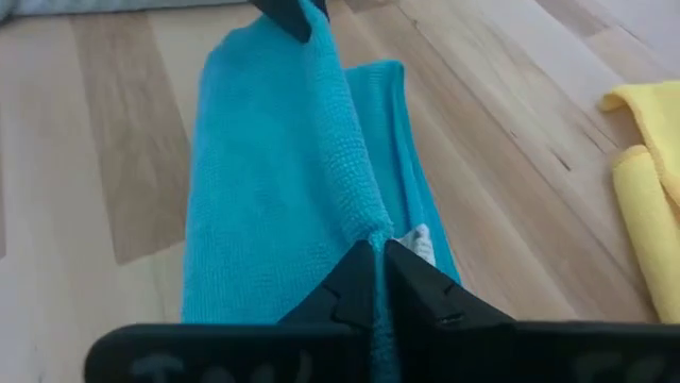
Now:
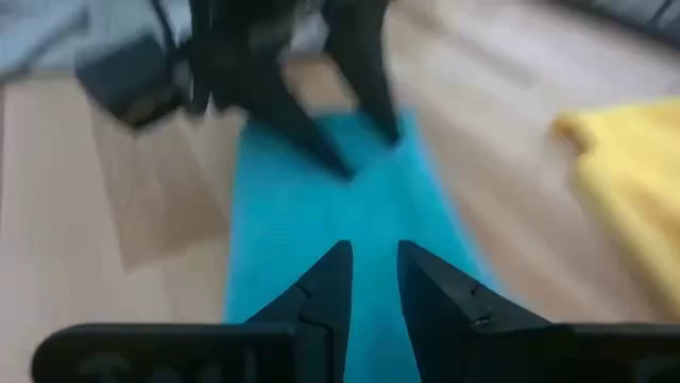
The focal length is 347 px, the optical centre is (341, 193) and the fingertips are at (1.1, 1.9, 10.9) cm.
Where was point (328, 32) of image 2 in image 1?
out of view
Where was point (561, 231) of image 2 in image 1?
[573, 234]
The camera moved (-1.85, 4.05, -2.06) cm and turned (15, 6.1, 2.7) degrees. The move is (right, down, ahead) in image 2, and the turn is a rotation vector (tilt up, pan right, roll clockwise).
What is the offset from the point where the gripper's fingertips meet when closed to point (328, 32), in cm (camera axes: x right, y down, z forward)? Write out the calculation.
In image 1: out of view, so can't triangulate
Estimated depth ≈ 18.6 cm
Right of the camera = (x − centre x) × depth ÷ focal length = (328 − 341) × 18.6 ÷ 347 = -0.7 cm
Down from the camera = (y − centre y) × depth ÷ focal length = (32 − 193) × 18.6 ÷ 347 = -8.6 cm
Offset = (right, down, depth) − fingertips = (-0.7, -8.6, 18.6) − (1.1, 1.9, 10.9) = (-1.8, -10.5, 7.7) cm
Is that point where the fingertips would close? no
